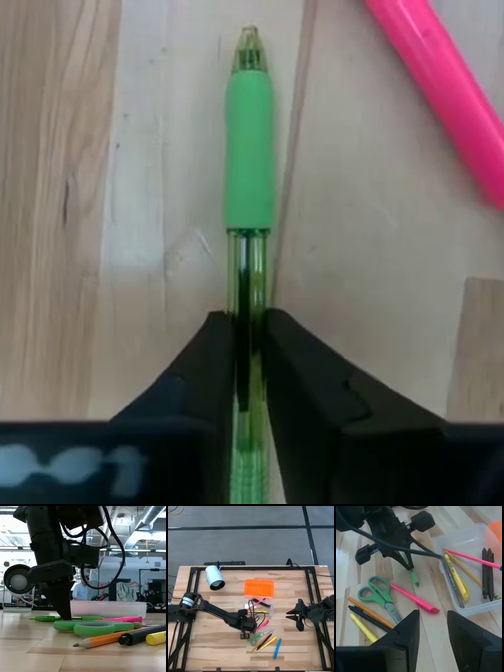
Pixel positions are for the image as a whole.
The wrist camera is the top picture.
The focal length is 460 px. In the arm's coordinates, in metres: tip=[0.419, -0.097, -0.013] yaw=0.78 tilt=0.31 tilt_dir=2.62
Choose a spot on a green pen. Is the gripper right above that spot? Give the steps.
Green pen: pixel (246, 156)
Spot straight below the gripper: (255, 336)
Gap right in the picture ≈ -0.002 m
Gap up in the picture ≈ 0.040 m
Picture right, in the arm's axes = (cos(yaw), sin(yaw)) = (cos(0.78), sin(0.78)) = (0.711, 0.703)
Picture up, in the arm's axes = (-sin(yaw), cos(yaw)) = (-0.703, 0.711)
Move = gap right · picture right + gap up · picture up = -0.002 · (0.711, 0.703) + 0.040 · (-0.703, 0.711) = (-0.030, 0.027) m
Target = tip + move = (0.419, -0.097) + (-0.030, 0.027) = (0.389, -0.070) m
Length of the move = √((-0.030)² + 0.027²) = 0.040 m
Lined up (within 0.02 m)? 0.040 ≥ 0.02, so no
